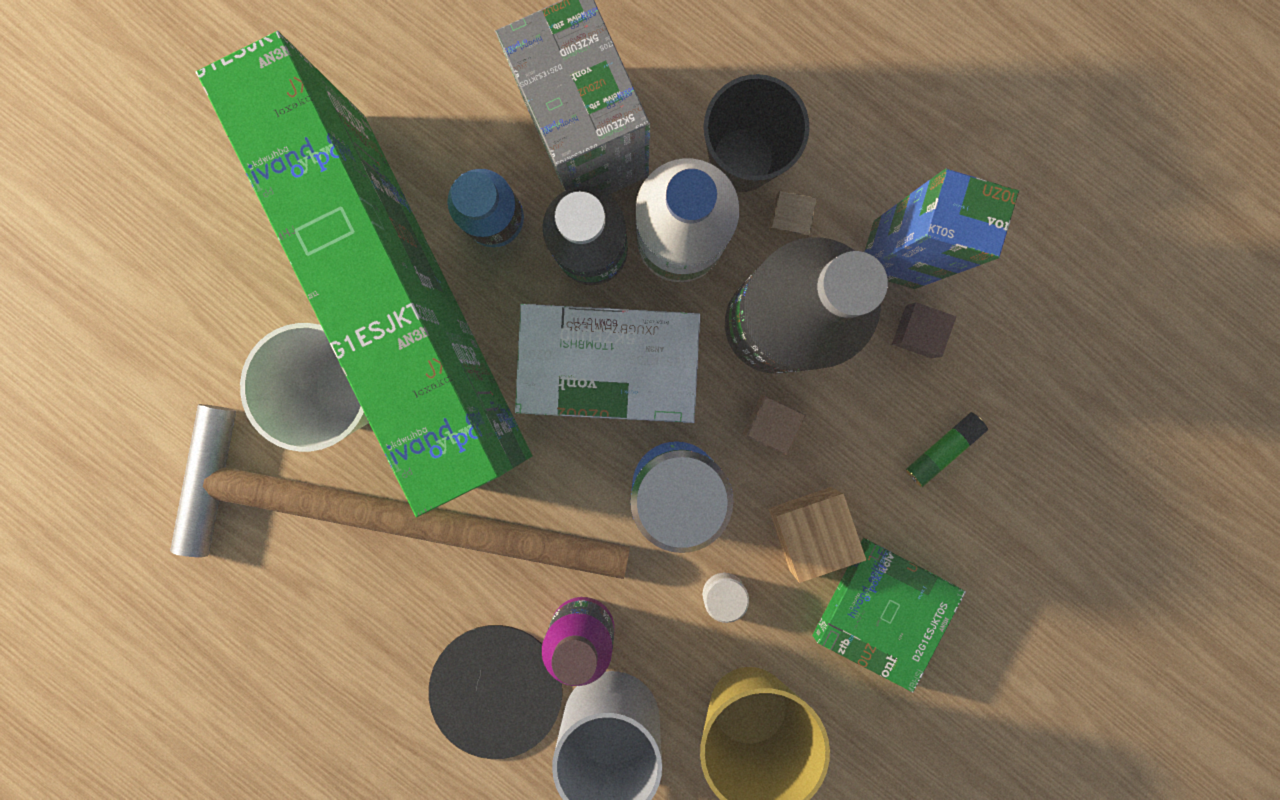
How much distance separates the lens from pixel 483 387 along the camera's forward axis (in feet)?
2.352

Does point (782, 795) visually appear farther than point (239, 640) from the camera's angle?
No

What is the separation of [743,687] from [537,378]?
252 mm

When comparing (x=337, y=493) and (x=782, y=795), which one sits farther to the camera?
(x=337, y=493)

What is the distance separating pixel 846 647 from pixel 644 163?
378mm

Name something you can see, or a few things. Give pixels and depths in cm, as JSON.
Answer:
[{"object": "battery", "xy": [946, 449], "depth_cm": 77.8}, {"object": "box", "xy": [607, 363], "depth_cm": 72.4}]

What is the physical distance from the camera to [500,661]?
31.26 inches

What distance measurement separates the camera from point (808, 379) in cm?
79.5

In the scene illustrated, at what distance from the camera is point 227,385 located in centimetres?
79.7

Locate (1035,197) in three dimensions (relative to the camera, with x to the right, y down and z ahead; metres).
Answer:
(0.297, -0.152, 0.793)

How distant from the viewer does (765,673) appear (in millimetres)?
772

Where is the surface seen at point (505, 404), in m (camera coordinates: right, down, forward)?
(-0.100, 0.003, 0.784)

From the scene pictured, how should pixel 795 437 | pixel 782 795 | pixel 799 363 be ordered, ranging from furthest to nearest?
1. pixel 795 437
2. pixel 782 795
3. pixel 799 363

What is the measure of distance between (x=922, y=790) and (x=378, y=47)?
0.694 meters

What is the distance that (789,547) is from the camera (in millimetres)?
747

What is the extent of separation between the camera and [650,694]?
31.06 inches

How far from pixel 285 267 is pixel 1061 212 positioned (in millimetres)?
585

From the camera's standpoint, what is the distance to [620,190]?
2.606 ft
